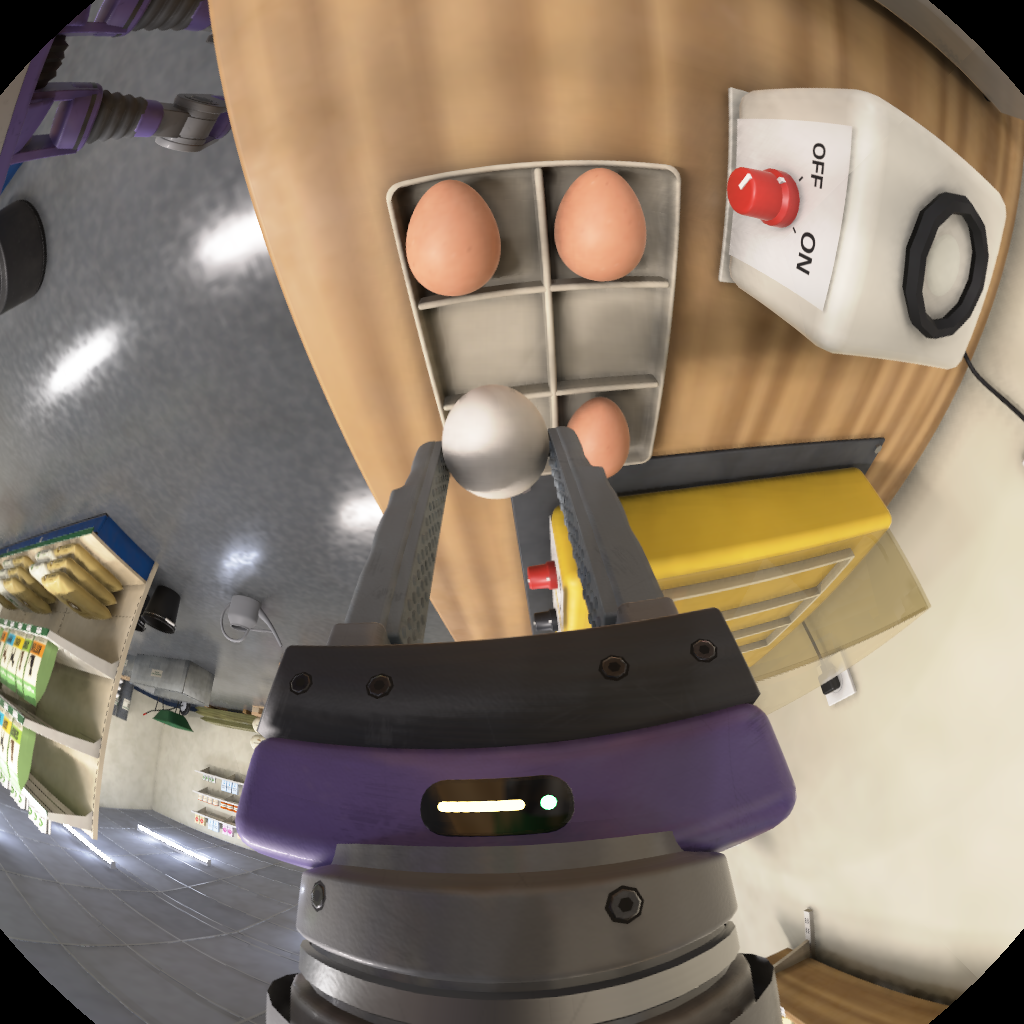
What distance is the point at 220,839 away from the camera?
3.795 m

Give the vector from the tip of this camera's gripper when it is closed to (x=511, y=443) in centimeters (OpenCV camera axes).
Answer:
(0.6, 0.3, -3.5)

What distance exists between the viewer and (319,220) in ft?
0.484

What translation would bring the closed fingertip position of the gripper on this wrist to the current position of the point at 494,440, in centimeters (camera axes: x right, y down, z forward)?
(0.0, 0.2, -3.7)

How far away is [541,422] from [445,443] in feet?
0.118

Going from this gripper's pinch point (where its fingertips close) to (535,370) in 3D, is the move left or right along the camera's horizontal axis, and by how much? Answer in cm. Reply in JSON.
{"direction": "right", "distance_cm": 2.0}

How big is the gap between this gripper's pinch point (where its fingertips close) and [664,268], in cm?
14.0

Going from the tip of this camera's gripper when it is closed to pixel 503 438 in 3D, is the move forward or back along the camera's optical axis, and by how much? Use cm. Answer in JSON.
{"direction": "back", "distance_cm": 3.7}

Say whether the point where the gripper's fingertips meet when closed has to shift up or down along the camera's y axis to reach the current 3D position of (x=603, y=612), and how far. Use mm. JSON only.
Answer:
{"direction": "down", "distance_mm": 46}

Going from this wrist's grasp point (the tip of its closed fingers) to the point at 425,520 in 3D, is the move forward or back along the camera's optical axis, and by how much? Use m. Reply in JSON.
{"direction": "back", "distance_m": 0.050}

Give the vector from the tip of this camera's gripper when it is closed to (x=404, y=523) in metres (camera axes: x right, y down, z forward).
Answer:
(-0.025, 0.029, -0.055)

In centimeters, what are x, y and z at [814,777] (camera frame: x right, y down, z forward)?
(60.8, 53.4, 50.7)

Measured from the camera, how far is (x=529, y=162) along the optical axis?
0.422ft

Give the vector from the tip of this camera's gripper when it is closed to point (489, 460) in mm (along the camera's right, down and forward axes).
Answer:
(-2, 8, -33)

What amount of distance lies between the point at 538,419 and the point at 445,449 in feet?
0.118

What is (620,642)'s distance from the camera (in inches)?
2.36

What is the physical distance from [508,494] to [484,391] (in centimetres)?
4.2

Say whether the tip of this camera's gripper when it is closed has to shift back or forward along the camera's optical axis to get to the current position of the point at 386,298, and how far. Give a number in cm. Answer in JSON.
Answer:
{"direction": "forward", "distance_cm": 2.2}

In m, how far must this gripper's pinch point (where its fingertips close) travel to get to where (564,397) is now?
0.101

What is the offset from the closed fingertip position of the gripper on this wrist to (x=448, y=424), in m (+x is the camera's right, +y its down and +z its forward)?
(-0.017, -0.006, -0.028)
